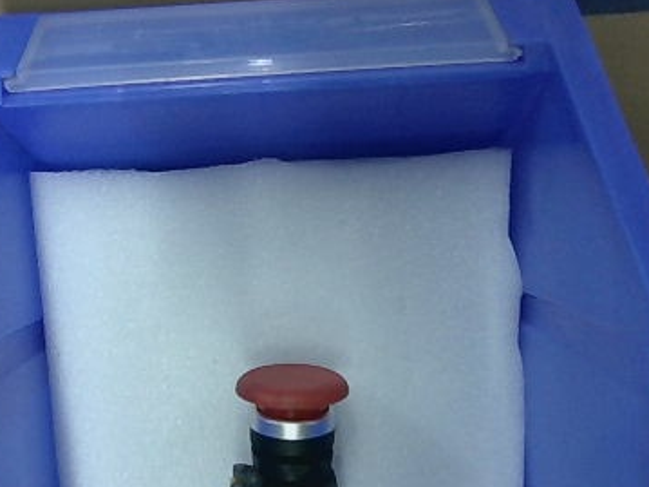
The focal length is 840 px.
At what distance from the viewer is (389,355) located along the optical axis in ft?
0.996

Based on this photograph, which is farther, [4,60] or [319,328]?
[319,328]

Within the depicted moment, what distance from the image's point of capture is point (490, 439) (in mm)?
306

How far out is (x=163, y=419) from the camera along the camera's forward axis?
0.303 meters

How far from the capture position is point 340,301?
30.2 cm

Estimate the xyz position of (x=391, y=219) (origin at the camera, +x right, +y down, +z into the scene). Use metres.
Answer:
(0.024, -0.008, 0.300)

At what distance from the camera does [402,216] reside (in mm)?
300

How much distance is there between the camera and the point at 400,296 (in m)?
0.302

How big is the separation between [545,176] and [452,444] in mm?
105

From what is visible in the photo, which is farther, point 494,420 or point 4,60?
point 494,420

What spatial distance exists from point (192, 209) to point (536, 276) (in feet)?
0.396

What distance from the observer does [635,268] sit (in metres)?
0.204

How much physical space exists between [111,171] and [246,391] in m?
0.092

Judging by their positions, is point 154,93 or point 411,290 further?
point 411,290

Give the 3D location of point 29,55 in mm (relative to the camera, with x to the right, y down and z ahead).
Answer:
(-92, -58, 262)

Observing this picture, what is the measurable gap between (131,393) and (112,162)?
84mm

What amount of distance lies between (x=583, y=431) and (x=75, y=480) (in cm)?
18.1

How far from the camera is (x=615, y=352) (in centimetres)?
21.8

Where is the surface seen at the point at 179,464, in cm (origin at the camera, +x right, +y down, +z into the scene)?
(-5.3, 8.2, 30.4)

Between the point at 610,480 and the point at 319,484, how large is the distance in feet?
0.319

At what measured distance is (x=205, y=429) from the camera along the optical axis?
0.304m
